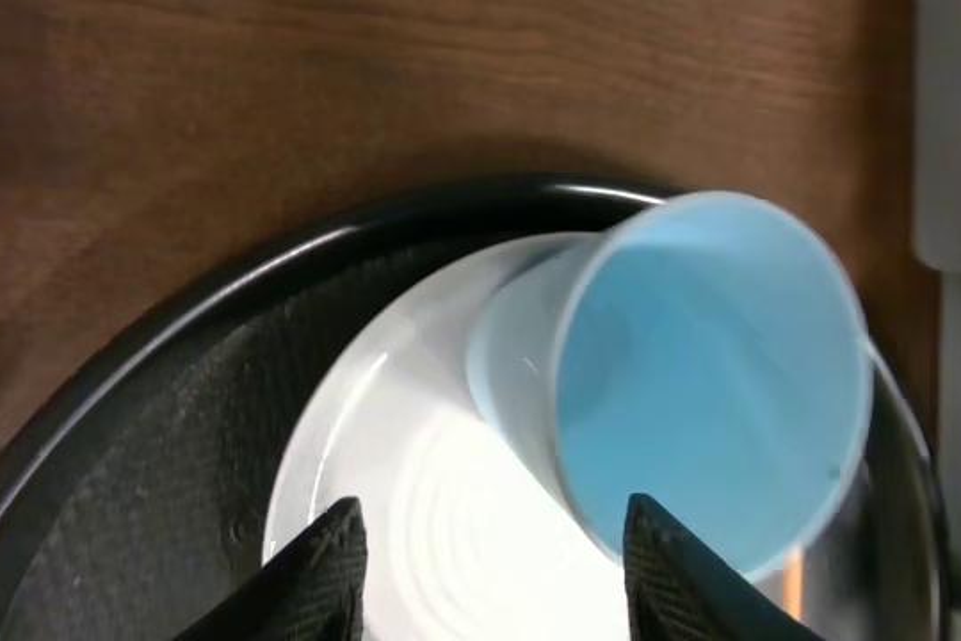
Q: Along the tool's pointing axis, how far past the tip is the round black tray at 100,543 (centimeters)?
A: 4.2
Q: is it lined up with the light-blue cup at 670,362 within 2.4cm or not
A: No.
Q: In order to align with the round black tray at 100,543, should the arm translate left or right?
A: left
